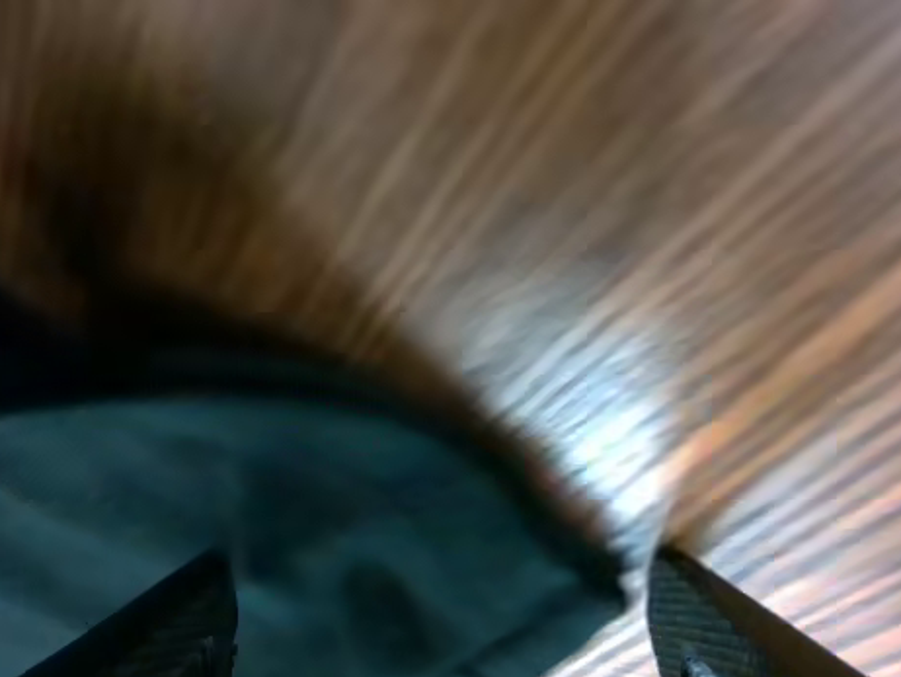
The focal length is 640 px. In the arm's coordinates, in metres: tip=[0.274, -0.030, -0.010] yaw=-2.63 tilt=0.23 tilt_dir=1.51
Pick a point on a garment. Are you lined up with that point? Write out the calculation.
Garment: at (53, 467)
Spot straight below the gripper: (455, 577)
Error right in the picture: about -0.061 m
Error up in the picture: about 0.014 m
Picture right, in the arm's axes = (cos(yaw), sin(yaw)) = (cos(-2.63), sin(-2.63)) = (-0.872, -0.490)
Picture up, in the arm's axes = (-sin(yaw), cos(yaw)) = (0.490, -0.872)
Move = error right * picture right + error up * picture up = -0.061 * (-0.872, -0.490) + 0.014 * (0.490, -0.872) = (0.060, 0.018) m
New position = tip + move = (0.274, -0.030) + (0.060, 0.018) = (0.334, -0.012) m
Length of the move = sqrt(0.060^2 + 0.018^2) = 0.063 m
Lined up (within 0.02 m)? 0.063 >= 0.02, so no
